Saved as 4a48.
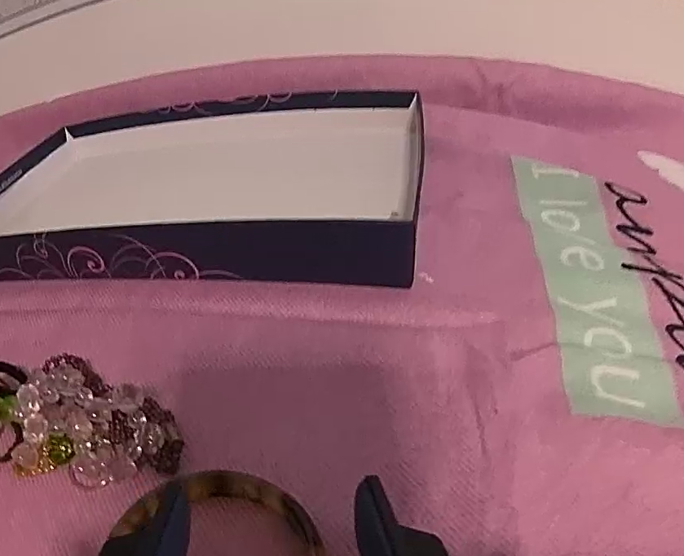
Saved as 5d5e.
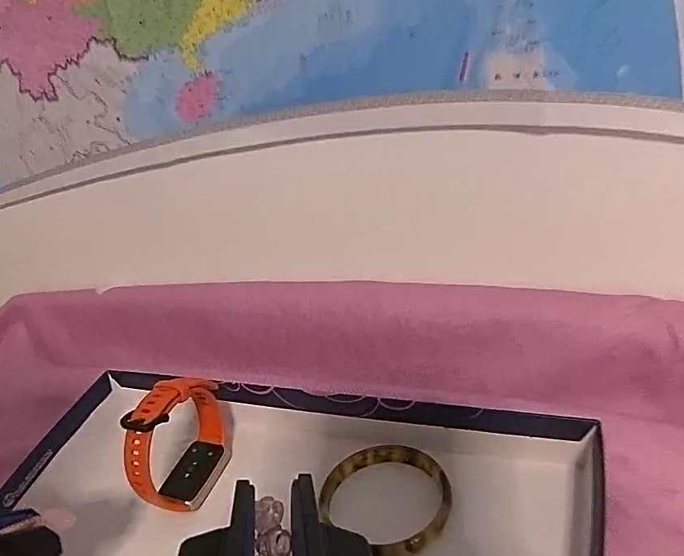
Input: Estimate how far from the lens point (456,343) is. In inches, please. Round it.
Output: 11 inches.
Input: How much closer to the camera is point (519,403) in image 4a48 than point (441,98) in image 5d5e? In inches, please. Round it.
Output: 4 inches.
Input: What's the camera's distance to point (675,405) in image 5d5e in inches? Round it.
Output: 10 inches.
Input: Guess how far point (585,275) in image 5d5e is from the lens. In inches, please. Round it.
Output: 11 inches.
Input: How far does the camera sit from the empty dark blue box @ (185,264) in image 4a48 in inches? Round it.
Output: 9 inches.
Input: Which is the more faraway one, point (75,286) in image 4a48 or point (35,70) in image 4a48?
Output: Point (35,70) in image 4a48.
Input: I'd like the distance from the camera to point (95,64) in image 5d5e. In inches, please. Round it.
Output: 12 inches.
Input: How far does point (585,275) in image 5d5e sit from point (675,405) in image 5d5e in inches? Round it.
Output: 4 inches.
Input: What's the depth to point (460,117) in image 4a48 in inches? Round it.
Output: 14 inches.
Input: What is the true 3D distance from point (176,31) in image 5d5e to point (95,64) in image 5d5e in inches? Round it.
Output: 3 inches.
